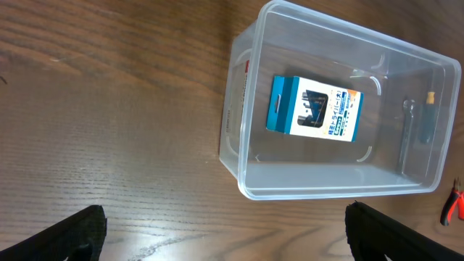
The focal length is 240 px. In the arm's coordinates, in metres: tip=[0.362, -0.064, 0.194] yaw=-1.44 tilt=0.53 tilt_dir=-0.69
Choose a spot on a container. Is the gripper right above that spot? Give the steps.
Container: pixel (299, 43)
Where the gripper would land: (166, 142)
Offset right in the picture ~ 0.160 m
Offset up in the picture ~ 0.124 m
Picture right, in the arm's axes = (cos(yaw), sin(yaw)) = (cos(-1.44), sin(-1.44)) = (0.130, -0.991)
Picture up, in the arm's axes = (-sin(yaw), cos(yaw)) = (0.991, 0.130)
Move = offset right * picture right + offset up * picture up = 0.160 * (0.130, -0.991) + 0.124 * (0.991, 0.130) = (0.144, -0.142) m
Goal = tip + move = (0.362, -0.064) + (0.144, -0.142) = (0.506, -0.206) m
Distance to move = sqrt(0.144**2 + (-0.142)**2) = 0.202 m
Lined up (within 0.02 m)? 0.202 >= 0.02, so no
